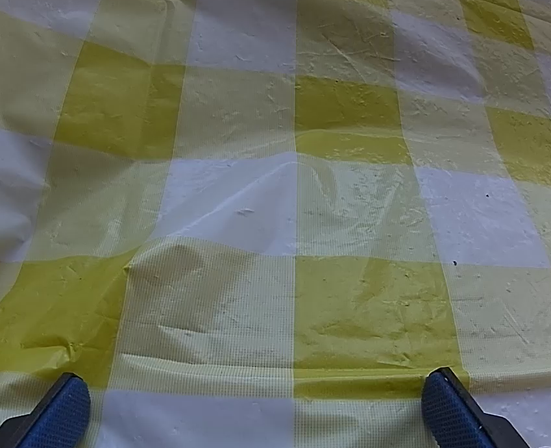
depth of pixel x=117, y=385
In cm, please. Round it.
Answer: 10 cm
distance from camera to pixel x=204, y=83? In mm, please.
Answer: 194 mm
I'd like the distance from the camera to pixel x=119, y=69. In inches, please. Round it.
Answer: 7 in
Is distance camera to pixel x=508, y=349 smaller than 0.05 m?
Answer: no
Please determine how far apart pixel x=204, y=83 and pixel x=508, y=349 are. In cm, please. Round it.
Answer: 18 cm
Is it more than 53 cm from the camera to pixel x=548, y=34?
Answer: no
